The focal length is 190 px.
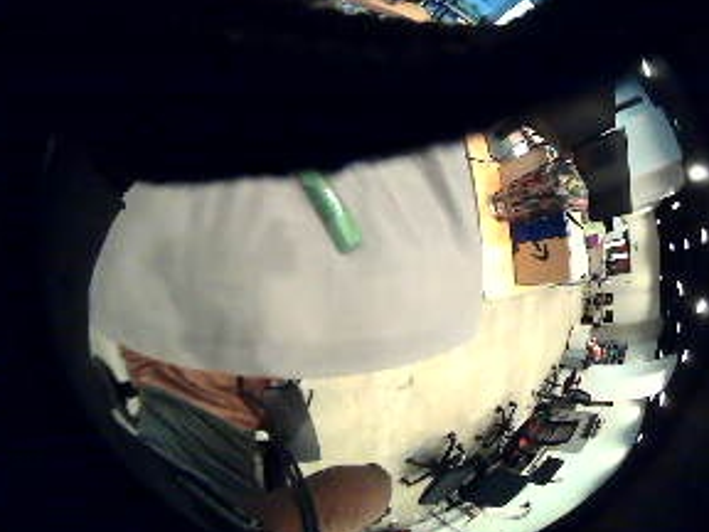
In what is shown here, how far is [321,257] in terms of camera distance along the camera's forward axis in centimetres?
22.2

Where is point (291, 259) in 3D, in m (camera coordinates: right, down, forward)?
(-0.071, -0.006, 0.209)

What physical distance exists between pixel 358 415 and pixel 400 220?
1196 millimetres

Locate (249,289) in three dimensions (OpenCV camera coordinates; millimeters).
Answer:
(-112, 27, 191)

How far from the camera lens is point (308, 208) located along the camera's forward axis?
0.217m

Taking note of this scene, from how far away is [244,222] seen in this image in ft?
0.626

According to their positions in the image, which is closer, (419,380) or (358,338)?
(358,338)

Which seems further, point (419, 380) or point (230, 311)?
point (419, 380)

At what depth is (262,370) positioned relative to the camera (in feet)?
0.622

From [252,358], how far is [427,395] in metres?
1.387

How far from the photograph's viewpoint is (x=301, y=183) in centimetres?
21.3

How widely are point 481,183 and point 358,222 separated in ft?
1.351

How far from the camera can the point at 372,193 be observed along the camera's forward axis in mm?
252

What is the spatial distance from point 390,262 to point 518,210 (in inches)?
15.26

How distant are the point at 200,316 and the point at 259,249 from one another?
0.324 ft

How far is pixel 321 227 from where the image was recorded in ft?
0.730

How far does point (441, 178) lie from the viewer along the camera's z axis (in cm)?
30.2

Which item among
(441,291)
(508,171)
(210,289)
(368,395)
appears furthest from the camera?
(368,395)

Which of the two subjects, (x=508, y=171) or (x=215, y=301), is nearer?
(x=215, y=301)

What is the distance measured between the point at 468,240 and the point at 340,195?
257mm

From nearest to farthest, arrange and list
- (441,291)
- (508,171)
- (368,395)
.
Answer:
(441,291) < (508,171) < (368,395)

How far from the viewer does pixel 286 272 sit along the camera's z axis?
0.207 m

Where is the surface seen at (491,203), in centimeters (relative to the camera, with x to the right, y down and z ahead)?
(36.7, -16.2, 41.7)
